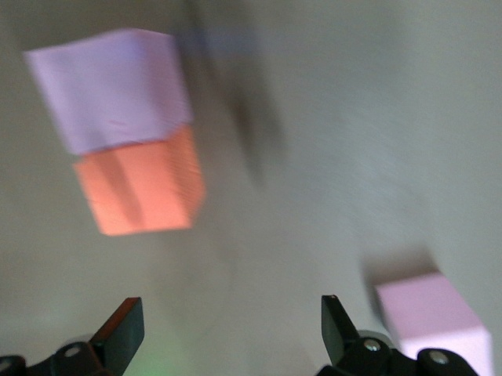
Edge to edge, the orange block at (141, 188) spans 58 mm.
Looking at the pink block at (429, 310) and the orange block at (141, 188), the camera sits closer to the orange block.
Measured end to end, the orange block at (141, 188) is approximately 85 mm.
